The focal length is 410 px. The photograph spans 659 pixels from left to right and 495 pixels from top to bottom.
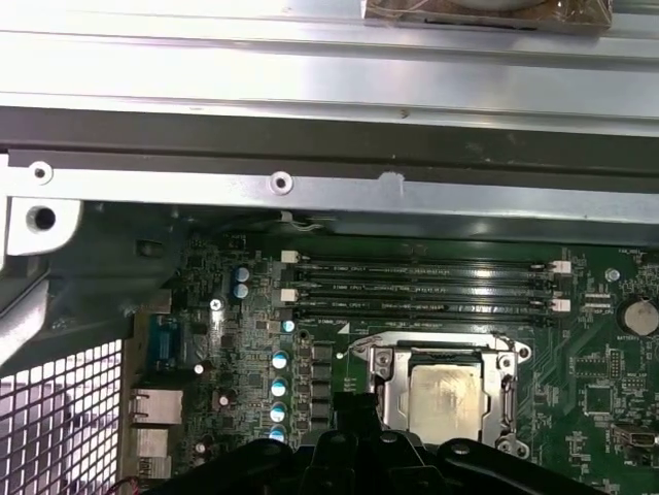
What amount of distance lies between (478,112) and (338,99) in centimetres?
9.3

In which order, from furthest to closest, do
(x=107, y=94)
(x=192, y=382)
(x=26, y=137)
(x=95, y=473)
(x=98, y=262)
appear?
1. (x=107, y=94)
2. (x=192, y=382)
3. (x=95, y=473)
4. (x=98, y=262)
5. (x=26, y=137)

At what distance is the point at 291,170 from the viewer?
0.279 ft

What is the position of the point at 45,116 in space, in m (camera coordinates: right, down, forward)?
(-0.058, -0.028, 0.083)

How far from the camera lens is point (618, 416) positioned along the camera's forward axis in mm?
233

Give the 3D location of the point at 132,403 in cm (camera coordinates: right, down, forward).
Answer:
(-9.5, 7.4, 19.8)

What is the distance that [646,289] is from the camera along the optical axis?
9.32 inches

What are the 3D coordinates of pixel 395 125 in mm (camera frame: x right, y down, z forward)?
(14, -26, 85)

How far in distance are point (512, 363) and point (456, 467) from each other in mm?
143

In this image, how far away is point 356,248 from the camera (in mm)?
233

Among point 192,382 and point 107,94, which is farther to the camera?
point 107,94

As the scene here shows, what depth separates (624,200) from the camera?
0.283ft

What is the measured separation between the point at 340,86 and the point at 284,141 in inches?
7.88

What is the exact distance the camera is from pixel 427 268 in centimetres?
23.2

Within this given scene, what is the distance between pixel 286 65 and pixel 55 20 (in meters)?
0.150

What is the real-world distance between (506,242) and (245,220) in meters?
0.148

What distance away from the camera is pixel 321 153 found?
0.084 metres

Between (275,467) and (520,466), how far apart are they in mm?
61

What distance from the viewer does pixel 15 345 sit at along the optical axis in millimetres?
97

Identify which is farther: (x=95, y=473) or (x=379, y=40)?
(x=379, y=40)

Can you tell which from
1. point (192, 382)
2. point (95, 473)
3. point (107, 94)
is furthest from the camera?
point (107, 94)

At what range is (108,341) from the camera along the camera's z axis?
18.0cm
